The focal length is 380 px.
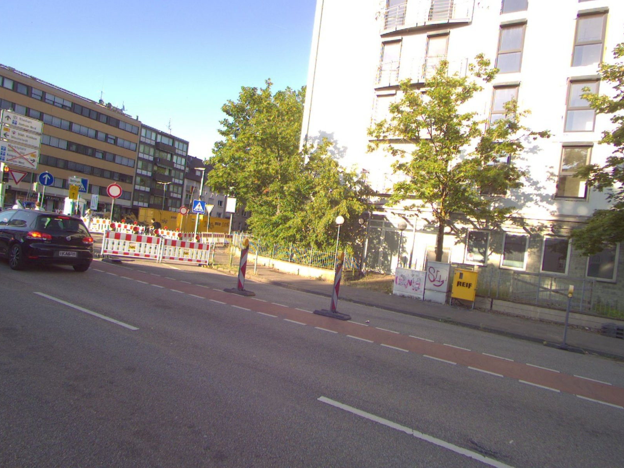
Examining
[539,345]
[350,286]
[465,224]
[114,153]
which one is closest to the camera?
[539,345]

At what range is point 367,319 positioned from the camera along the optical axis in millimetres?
9297

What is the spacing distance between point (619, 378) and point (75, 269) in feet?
40.9

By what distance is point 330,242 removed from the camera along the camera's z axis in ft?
59.1

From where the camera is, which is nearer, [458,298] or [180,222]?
[458,298]

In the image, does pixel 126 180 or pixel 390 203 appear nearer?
pixel 390 203

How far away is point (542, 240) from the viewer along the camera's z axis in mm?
17206

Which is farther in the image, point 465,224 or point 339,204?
point 465,224

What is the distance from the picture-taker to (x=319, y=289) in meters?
13.7

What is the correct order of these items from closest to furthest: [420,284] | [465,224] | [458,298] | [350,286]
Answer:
[458,298] < [420,284] < [350,286] < [465,224]

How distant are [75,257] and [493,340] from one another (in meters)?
10.4

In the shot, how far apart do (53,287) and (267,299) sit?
191 inches

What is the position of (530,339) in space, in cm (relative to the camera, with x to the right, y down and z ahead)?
(554, 259, 983)

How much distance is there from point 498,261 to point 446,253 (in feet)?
9.85

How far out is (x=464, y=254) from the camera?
734 inches

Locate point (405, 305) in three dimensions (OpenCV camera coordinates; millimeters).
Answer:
(3032, 2225, 12466)

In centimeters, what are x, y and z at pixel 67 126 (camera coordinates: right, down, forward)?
(-3672, -1555, 5728)

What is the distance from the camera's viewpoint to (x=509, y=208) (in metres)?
14.9

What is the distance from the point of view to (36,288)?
7472 mm

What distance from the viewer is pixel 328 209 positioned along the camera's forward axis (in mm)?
16812

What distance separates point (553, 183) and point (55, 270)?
62.5ft

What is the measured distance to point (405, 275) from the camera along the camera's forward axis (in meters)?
14.2

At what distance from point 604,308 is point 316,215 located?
37.2ft
